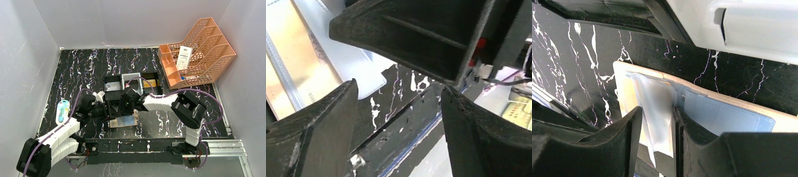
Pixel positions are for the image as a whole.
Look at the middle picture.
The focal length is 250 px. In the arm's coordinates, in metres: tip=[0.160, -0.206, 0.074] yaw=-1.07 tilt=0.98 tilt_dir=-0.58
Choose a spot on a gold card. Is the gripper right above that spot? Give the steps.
Gold card: pixel (298, 53)
Where the gripper would land: (338, 60)
Offset right in the picture ≈ -0.028 m
Offset up in the picture ≈ 0.016 m
Picture right, in the arm's axes = (cos(yaw), sin(yaw)) = (cos(-1.07), sin(-1.07)) = (0.480, -0.877)
Picture up, in the arm's axes = (-sin(yaw), cos(yaw)) = (0.877, 0.480)
Move = offset right · picture right + offset up · picture up = -0.028 · (0.480, -0.877) + 0.016 · (0.877, 0.480) = (0.001, 0.032) m
Target = tip + move = (0.160, -0.206) + (0.001, 0.032) = (0.161, -0.174) m
Distance to move = √(0.001² + 0.032²) = 0.032 m
Lined up (within 0.02 m)? 0.032 ≥ 0.02, so no
